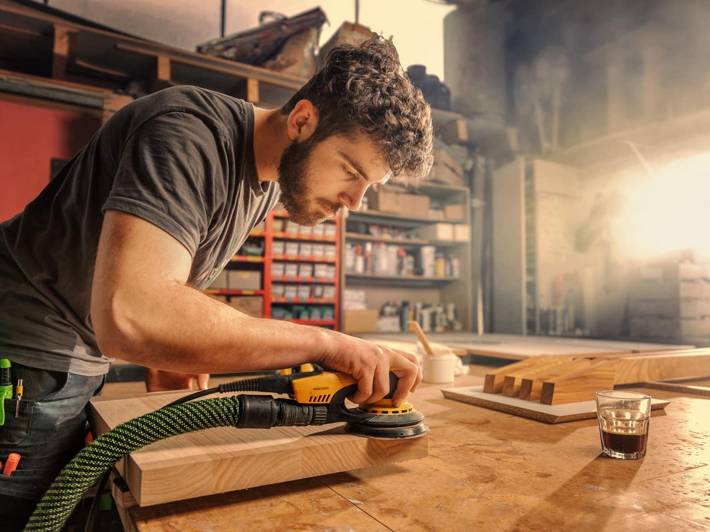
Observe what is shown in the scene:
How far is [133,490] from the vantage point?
554 mm

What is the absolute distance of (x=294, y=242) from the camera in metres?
3.93

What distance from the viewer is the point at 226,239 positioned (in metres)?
1.12

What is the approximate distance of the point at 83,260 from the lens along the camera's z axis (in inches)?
34.1

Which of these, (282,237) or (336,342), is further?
(282,237)

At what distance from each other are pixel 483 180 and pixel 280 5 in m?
2.70

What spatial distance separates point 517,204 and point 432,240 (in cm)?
98

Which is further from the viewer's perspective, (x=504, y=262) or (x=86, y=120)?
(x=504, y=262)

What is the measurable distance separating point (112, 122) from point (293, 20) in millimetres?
3111

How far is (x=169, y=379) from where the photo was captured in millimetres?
1163

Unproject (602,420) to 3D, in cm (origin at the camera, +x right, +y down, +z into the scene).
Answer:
(40, 25, 80)

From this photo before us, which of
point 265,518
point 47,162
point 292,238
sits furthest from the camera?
point 292,238

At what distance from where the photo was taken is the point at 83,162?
883 mm

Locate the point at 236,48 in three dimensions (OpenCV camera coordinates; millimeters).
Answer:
(-873, -1603, 3559)

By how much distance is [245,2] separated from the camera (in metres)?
4.01

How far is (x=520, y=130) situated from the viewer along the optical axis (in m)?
5.16

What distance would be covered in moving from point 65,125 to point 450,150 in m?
3.48

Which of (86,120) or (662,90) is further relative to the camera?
(662,90)

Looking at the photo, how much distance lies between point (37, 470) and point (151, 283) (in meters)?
0.60

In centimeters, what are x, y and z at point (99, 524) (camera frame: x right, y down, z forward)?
(-87, 88, 162)

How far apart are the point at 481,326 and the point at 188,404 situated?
15.5 feet

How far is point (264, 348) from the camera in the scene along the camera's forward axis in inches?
26.4

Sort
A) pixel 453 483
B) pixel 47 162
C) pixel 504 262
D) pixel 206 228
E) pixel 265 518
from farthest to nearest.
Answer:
1. pixel 504 262
2. pixel 47 162
3. pixel 206 228
4. pixel 453 483
5. pixel 265 518
